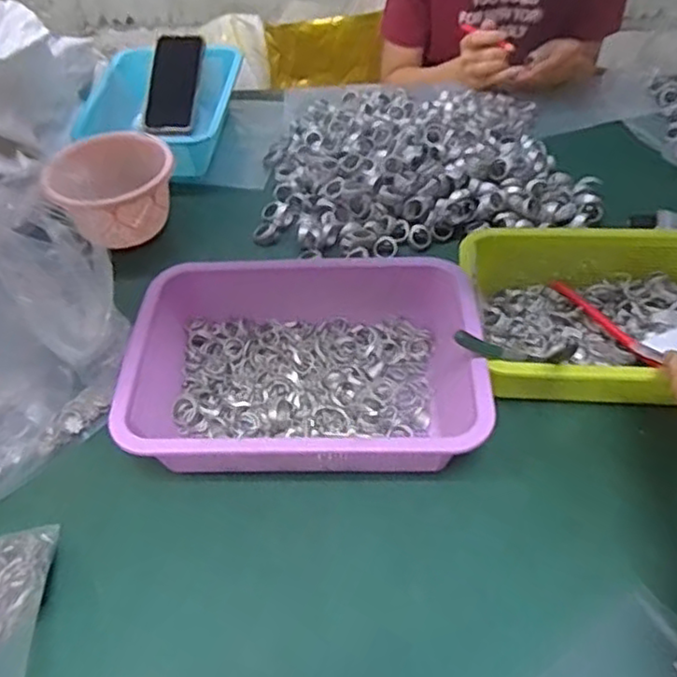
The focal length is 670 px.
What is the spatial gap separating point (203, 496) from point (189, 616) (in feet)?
0.348

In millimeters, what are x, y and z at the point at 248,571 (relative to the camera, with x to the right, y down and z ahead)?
(-70, 183, 517)

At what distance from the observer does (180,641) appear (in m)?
0.476

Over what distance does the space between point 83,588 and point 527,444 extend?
0.385 metres

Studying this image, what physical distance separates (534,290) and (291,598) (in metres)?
0.392

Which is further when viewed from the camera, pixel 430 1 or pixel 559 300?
pixel 430 1

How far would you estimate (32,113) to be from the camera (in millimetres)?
831

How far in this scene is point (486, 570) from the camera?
0.511m

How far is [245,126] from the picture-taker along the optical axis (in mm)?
1015

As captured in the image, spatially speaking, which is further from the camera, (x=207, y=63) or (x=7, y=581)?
(x=207, y=63)

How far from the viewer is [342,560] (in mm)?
518

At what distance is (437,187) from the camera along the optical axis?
2.645ft

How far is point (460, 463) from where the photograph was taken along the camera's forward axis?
573 mm

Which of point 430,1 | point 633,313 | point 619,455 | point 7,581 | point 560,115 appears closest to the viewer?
point 7,581

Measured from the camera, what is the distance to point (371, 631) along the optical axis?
0.486 metres

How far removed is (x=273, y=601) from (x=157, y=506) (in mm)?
134

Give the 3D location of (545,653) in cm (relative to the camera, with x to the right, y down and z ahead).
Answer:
(14.4, 21.9, 46.5)

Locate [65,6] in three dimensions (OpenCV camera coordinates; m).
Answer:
(-0.737, -0.895, 1.821)

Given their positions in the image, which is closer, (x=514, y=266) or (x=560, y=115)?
(x=514, y=266)

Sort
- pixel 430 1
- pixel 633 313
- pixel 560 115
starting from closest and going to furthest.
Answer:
pixel 633 313 → pixel 560 115 → pixel 430 1

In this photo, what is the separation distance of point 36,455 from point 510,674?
1.407 feet

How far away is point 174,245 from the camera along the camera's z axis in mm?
832

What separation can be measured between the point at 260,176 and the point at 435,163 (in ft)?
0.775
